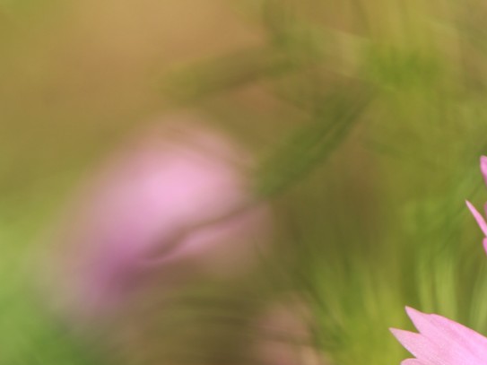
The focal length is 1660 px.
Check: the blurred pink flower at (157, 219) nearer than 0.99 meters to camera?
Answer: yes
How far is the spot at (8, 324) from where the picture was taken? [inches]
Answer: 15 inches
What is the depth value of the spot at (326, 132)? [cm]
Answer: 26 centimeters
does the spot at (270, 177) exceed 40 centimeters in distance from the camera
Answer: no
